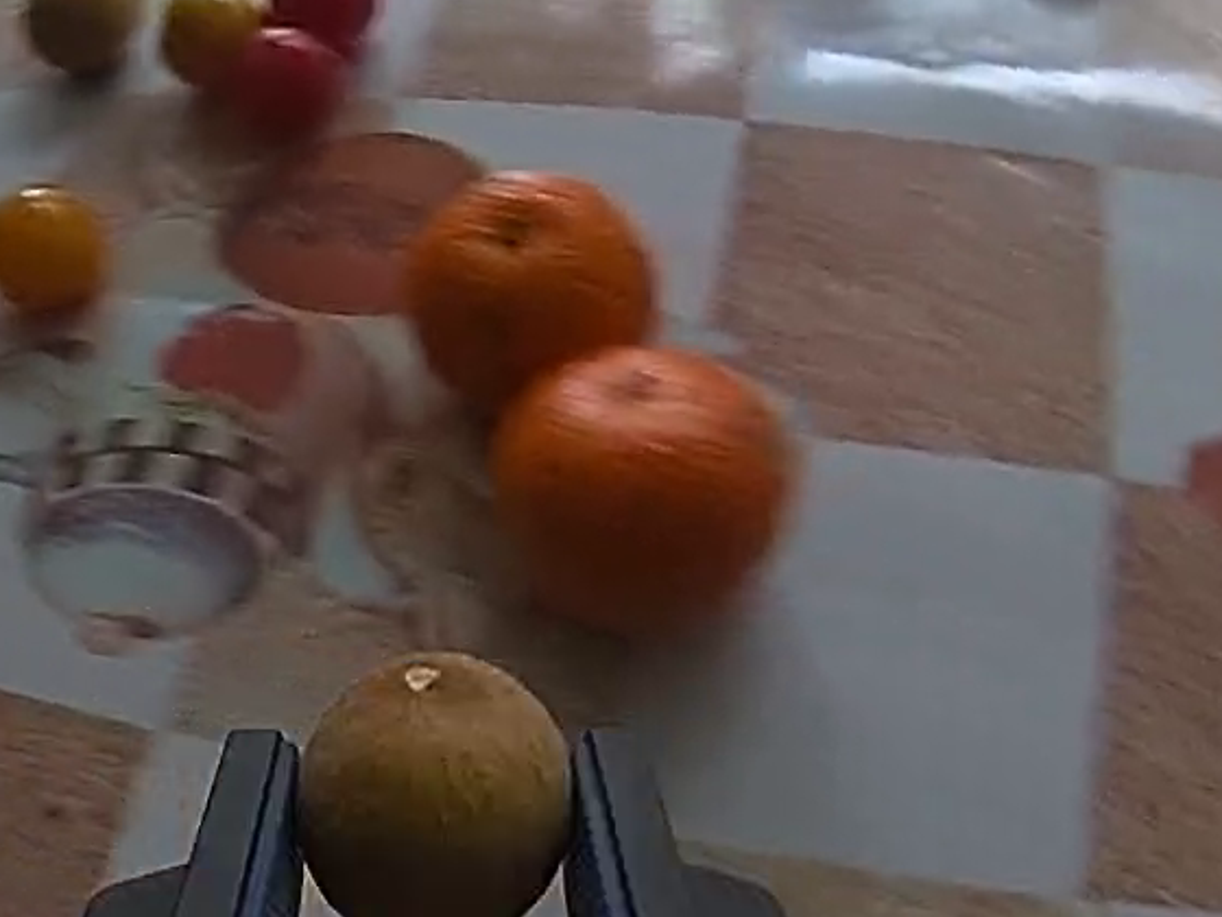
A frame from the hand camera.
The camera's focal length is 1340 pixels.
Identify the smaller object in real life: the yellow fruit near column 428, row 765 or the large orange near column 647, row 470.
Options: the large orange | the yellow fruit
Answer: the yellow fruit
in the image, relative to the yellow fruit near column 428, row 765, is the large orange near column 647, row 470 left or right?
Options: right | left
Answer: right
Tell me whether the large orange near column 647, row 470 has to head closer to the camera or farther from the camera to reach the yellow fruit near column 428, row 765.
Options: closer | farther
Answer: closer
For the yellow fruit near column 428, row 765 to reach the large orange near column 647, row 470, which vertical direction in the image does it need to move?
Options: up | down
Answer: up
